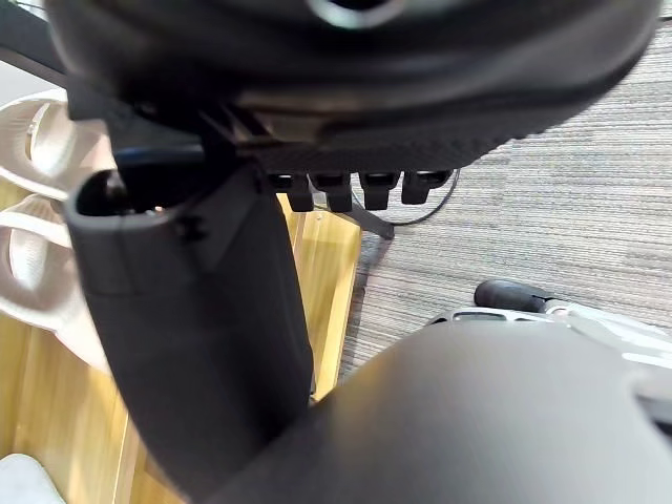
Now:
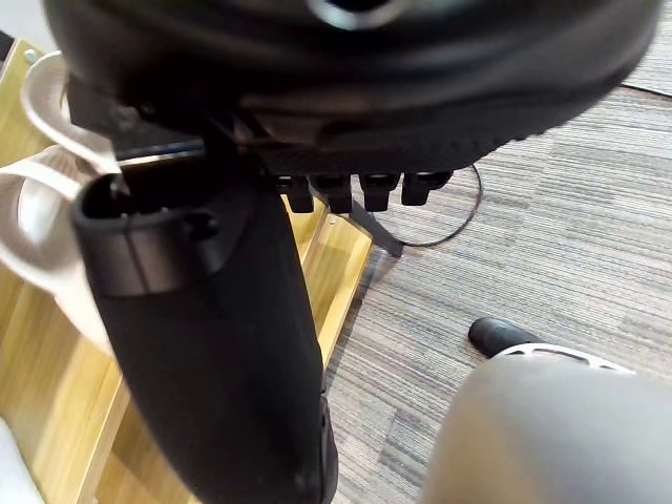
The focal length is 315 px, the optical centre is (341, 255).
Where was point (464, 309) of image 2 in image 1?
[465, 276]
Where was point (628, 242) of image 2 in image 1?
[616, 175]
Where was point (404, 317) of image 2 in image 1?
[408, 296]
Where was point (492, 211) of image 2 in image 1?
[475, 174]
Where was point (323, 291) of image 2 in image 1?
[323, 286]
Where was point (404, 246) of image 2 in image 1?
[395, 226]
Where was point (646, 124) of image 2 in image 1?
hidden
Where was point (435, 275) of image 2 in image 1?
[430, 249]
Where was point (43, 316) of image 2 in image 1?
[53, 355]
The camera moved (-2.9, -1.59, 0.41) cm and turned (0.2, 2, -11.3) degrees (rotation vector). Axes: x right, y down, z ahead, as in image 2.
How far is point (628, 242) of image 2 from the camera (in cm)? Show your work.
Same point in image 1: (616, 175)
Lens distortion: small
Corrected for the turn = (616, 175) rotated by (-0.2, -2, 11.3) degrees = (607, 231)
Parallax in x = 607 − 628 = -21 px
Pixels from centre = 607 − 341 = 266 px
Depth = (focal length × move right − pixels from centre × move ahead) / parallax = (315 × (-2.9) − 266 × 0.41) / (-21) = (-913.5 − 109.06) / (-21) = -1022.56 / (-21) = 48.7 cm
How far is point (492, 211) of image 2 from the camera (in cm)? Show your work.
Same point in image 1: (475, 174)
Lens distortion: small
Corrected for the turn = (475, 174) rotated by (-0.2, -2, 11.3) degrees = (475, 203)
Parallax in x = 475 − 492 = -17 px
Pixels from centre = 475 − 341 = 134 px
Depth = (focal length × move right − pixels from centre × move ahead) / parallax = (315 × (-2.9) − 134 × 0.41) / (-17) = (-913.5 − 54.94) / (-17) = -968.44 / (-17) = 57.0 cm
